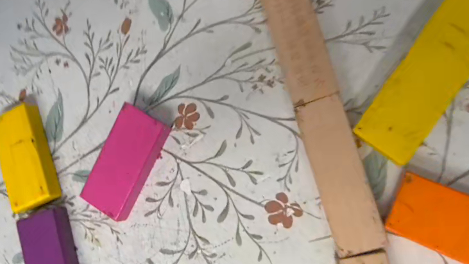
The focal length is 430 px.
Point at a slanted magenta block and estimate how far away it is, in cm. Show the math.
Location: (139, 134)
Edges: (101, 210), (148, 115)
Span in the image = sqrt((148 - 101)^2 + (210 - 115)^2) = 106 px
Actual span: about 6.0 cm
Depth = focal length * actual span / span in the image = 430 * 6.0 / 106 = 24.3 cm
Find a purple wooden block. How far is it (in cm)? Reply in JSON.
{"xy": [49, 254], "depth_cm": 26.6}
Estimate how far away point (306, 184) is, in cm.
23.8
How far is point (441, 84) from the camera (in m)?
0.208
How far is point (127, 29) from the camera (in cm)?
27.5
